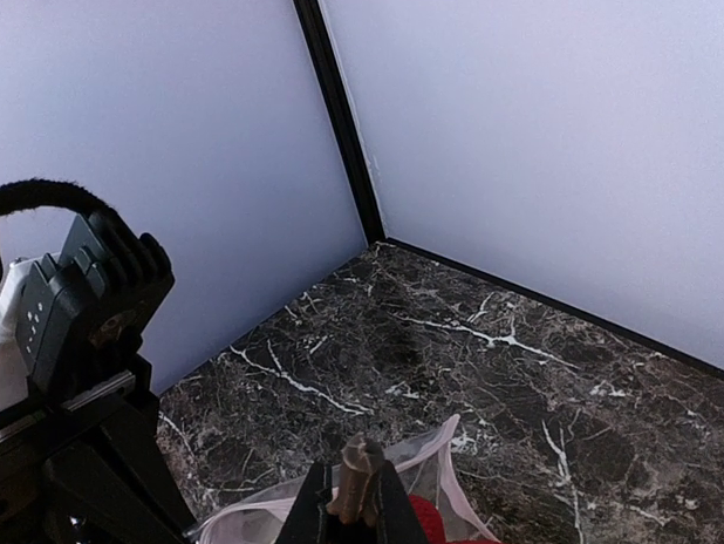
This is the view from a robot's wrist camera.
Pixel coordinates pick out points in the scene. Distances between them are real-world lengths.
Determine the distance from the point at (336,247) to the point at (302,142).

22.0 cm or so.

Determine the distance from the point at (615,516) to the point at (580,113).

42.2 cm or so.

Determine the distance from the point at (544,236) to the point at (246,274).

48.1 cm or so.

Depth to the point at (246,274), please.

Roughly 67.4 cm from the viewpoint.

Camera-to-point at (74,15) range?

The depth is 36.9 cm.

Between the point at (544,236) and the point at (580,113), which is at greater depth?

My answer is the point at (544,236).

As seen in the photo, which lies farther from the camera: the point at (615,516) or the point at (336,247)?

Probably the point at (336,247).

